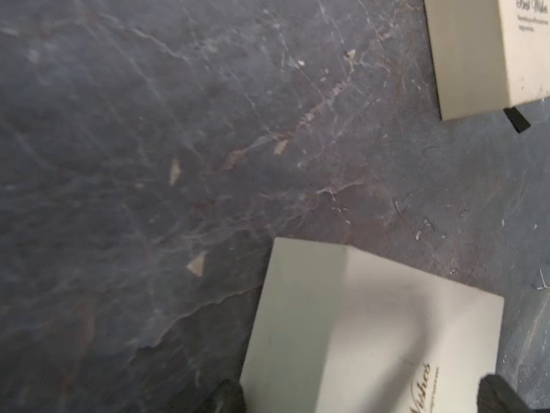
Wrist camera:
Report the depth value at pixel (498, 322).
13.7 centimetres
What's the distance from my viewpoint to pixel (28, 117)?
8.9 centimetres
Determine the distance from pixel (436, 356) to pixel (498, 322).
5.1 centimetres
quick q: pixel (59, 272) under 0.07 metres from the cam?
Nope
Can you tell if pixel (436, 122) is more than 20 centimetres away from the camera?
Nope
